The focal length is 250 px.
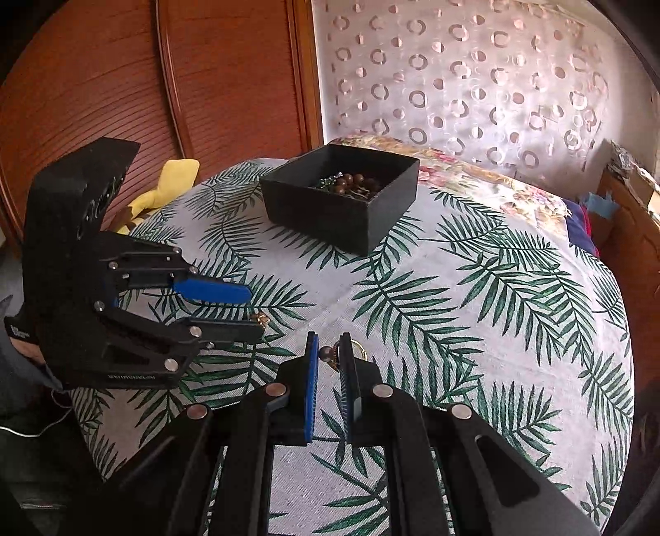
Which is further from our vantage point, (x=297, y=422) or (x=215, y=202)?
(x=215, y=202)

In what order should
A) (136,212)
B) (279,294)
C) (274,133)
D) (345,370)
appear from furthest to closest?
(274,133) > (136,212) > (279,294) > (345,370)

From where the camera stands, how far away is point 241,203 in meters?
0.327

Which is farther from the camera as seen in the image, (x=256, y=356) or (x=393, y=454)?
(x=256, y=356)

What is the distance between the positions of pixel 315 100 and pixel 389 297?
232.9 cm

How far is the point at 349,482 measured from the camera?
0.104 meters

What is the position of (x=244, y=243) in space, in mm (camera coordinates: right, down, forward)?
(-90, -37, 260)

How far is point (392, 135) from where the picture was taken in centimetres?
186.4

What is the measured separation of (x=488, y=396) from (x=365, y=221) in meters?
0.158

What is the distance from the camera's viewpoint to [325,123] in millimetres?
2096

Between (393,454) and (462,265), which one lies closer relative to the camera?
(393,454)

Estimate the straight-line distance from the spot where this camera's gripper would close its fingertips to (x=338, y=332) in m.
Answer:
0.046

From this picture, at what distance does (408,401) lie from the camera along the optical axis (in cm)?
7.3

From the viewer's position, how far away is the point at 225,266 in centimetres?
23.5

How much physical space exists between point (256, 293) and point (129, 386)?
0.134 m

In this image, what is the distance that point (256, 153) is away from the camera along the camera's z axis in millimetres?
1061

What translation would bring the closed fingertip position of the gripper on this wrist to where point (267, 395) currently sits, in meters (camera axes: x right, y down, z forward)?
(-0.021, 0.001, -0.055)

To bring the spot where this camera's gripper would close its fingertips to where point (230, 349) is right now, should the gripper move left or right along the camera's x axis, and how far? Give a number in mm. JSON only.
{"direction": "left", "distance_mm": 73}

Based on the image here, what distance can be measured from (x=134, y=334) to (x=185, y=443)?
0.281ft

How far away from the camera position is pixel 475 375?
5.45 inches

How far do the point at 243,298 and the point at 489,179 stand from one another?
1.266m

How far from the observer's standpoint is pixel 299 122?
47.37 inches

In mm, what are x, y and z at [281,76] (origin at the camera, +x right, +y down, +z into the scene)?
(-233, -997, 952)

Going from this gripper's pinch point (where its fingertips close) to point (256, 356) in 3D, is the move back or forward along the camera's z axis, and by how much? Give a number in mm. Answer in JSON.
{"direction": "forward", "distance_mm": 37}

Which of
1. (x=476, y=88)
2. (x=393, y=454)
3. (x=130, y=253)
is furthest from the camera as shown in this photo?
(x=476, y=88)

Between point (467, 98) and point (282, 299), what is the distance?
2.024 m

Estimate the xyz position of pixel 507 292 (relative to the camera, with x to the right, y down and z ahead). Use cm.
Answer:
(15.6, 1.3, 18.1)
